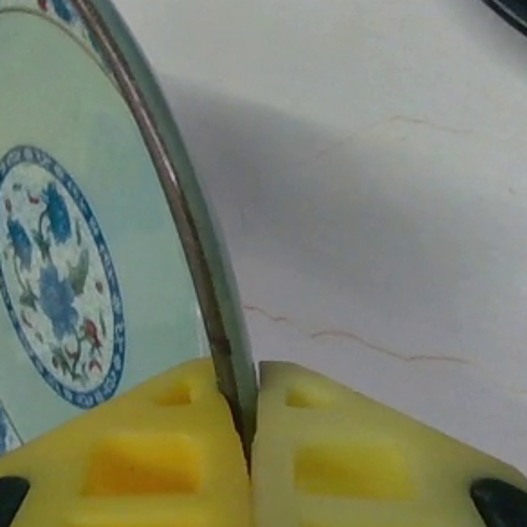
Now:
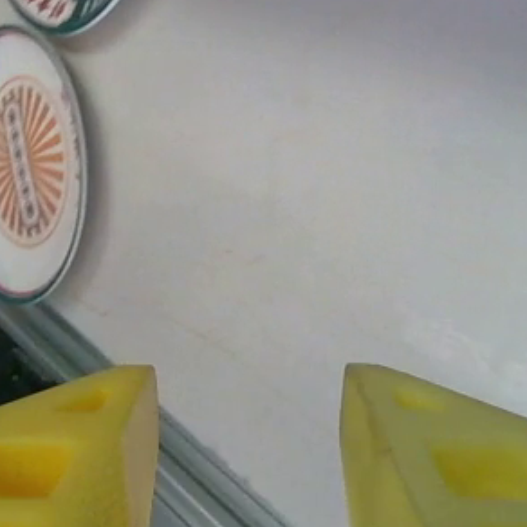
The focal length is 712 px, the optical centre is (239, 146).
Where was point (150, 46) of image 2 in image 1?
out of view
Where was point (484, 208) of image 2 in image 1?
out of view
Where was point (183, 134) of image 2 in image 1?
out of view
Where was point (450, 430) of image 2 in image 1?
on the gripper
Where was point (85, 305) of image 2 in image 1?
out of view
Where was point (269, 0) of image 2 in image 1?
out of view
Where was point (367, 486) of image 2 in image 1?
on the gripper
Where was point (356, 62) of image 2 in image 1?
out of view
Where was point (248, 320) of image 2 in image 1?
hidden
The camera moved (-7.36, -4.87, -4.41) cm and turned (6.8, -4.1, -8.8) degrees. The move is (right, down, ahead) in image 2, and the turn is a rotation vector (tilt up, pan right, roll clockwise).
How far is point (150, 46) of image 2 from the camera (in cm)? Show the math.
Same point in image 1: out of view, so can't triangulate
Estimated depth ≈ 38.0 cm
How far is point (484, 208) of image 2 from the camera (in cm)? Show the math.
Same point in image 1: out of view, so can't triangulate
Estimated depth ≈ 25.3 cm
